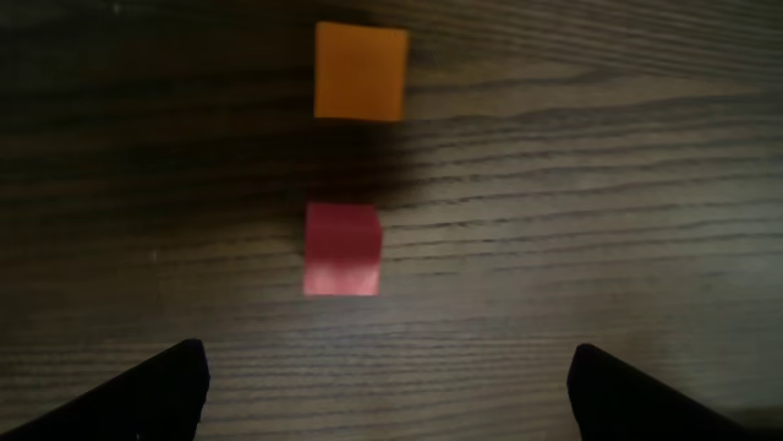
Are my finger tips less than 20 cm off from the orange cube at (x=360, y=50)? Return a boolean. true
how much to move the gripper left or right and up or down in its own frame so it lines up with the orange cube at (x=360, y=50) left by 1.0 cm / up by 6.8 cm
